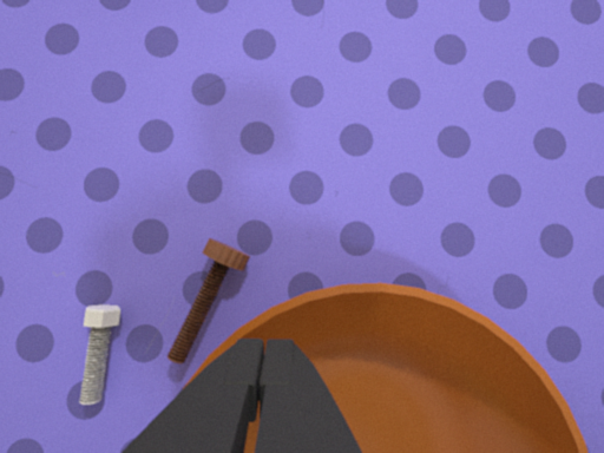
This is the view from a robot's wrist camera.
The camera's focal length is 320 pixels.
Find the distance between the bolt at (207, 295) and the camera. roughly 13.3 centimeters
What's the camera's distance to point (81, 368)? roughly 14.0 centimeters
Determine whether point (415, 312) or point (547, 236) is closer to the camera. point (415, 312)
